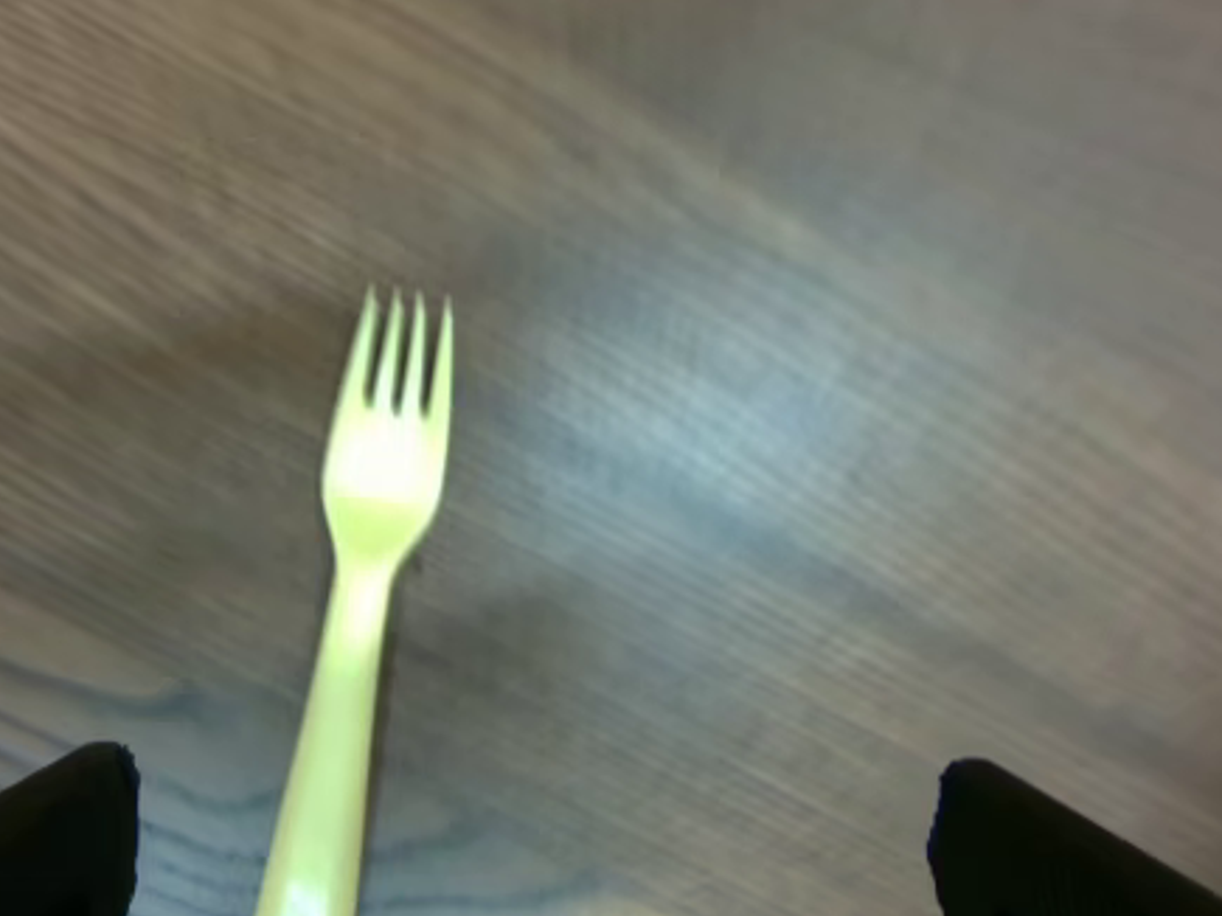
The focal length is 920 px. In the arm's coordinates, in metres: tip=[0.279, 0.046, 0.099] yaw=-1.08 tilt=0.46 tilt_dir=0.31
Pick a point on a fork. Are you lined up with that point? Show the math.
Fork: pixel (386, 439)
Going straight down, the gripper lands at: (495, 613)
Offset right in the image ≈ -0.024 m
Offset up in the image ≈ 0.039 m
Image right, in the arm's axes = (cos(yaw), sin(yaw)) = (cos(-1.08), sin(-1.08)) = (0.471, -0.882)
Image up, in the arm's axes = (-sin(yaw), cos(yaw)) = (0.882, 0.471)
Move = offset right × image right + offset up × image up = -0.024 × (0.471, -0.882) + 0.039 × (0.882, 0.471) = (0.023, 0.040) m
Goal = tip + move = (0.279, 0.046) + (0.023, 0.040) = (0.302, 0.086) m
Distance to move = √(0.023² + 0.040²) = 0.046 m
Lined up (within 0.02 m)? 0.046 ≥ 0.02, so no
